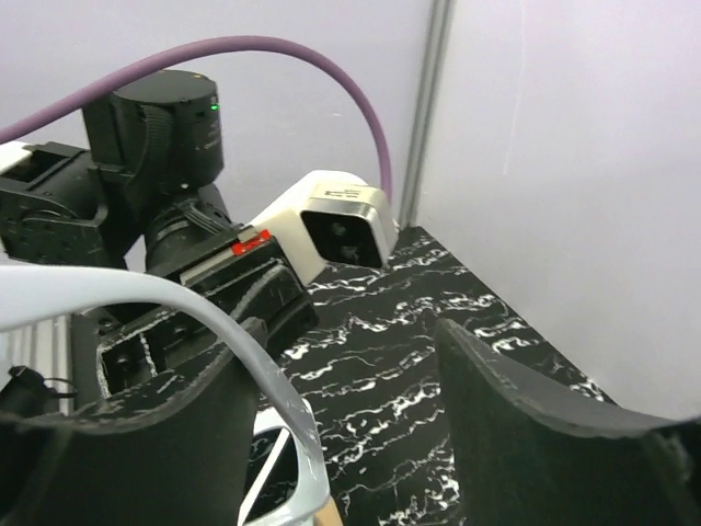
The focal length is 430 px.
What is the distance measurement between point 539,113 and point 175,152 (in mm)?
593

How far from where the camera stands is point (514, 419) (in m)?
0.077

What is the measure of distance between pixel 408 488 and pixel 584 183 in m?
0.490

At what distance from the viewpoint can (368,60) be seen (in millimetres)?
769

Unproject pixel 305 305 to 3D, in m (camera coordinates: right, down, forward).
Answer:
(-0.027, 0.020, 0.229)

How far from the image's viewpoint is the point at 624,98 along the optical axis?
53.9 cm

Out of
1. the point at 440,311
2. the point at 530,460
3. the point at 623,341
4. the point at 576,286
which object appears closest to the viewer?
the point at 530,460

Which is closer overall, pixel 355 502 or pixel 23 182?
pixel 23 182

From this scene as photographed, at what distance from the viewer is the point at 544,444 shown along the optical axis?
0.216ft

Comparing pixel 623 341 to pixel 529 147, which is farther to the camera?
pixel 529 147

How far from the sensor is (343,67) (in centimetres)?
75.4

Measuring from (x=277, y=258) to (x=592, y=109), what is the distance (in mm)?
556

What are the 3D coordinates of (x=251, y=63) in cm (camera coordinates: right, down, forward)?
(-16.6, -32.8, 68.2)

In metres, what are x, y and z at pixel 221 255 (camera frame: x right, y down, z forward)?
(-0.066, -0.006, 0.213)

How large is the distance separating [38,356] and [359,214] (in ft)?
2.227

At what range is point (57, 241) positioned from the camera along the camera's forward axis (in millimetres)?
259

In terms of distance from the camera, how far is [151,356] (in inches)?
7.93

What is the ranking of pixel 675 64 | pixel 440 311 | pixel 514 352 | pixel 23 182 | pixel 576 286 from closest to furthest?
pixel 23 182 < pixel 675 64 < pixel 576 286 < pixel 514 352 < pixel 440 311

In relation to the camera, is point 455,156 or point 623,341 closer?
point 623,341

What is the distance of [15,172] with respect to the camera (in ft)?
0.871

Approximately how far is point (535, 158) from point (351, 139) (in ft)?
1.143

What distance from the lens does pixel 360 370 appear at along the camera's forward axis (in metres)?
0.686

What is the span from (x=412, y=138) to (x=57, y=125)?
2.072ft
